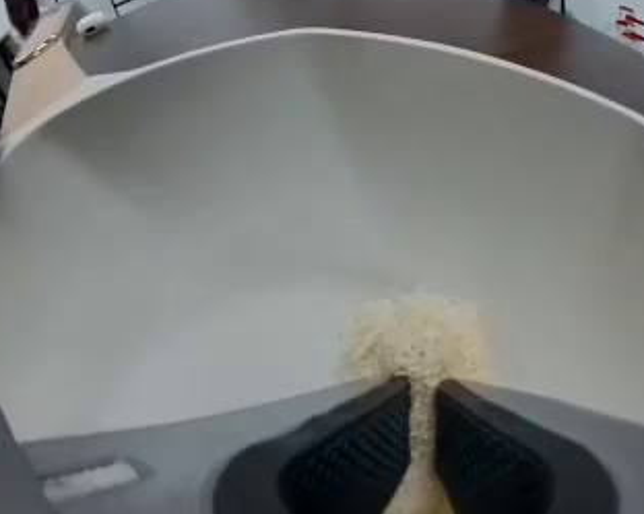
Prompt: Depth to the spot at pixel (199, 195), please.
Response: around 13.8 centimeters

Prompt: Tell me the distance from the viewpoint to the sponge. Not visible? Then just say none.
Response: around 12.2 centimeters

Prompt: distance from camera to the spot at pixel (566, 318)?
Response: around 8.6 centimeters

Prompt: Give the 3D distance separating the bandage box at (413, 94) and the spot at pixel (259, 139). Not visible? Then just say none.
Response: none

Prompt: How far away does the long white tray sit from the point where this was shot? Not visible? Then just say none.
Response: none

